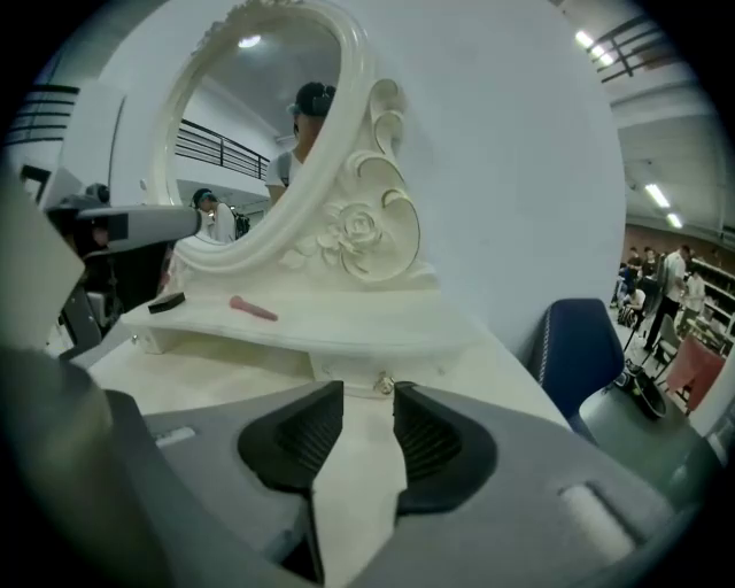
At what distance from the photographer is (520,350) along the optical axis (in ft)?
1.11

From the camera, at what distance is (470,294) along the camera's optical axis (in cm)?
28.9

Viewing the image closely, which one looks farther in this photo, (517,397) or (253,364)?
(253,364)

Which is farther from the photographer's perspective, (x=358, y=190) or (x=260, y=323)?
(x=358, y=190)

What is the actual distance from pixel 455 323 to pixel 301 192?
0.26 metres

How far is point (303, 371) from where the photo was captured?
0.23 meters

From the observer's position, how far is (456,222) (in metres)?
0.24

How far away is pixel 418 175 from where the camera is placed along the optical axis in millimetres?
216

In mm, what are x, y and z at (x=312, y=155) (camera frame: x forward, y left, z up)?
(193, 76, 188)

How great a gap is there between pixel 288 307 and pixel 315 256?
0.281 ft

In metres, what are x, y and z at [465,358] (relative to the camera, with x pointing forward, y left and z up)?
(0.238, -0.148, -0.100)

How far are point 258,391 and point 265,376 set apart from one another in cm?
2.8

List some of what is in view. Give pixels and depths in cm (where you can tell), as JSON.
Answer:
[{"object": "small metal knob", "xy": [383, 386]}, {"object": "shallow drawer", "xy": [343, 371], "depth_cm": 18.9}]

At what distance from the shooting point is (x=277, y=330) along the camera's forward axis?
17.1 cm

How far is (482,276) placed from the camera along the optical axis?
27.6cm

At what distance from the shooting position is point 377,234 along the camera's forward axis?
22.2 cm

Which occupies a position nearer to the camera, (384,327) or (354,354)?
(354,354)

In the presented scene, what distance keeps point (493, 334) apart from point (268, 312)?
414mm
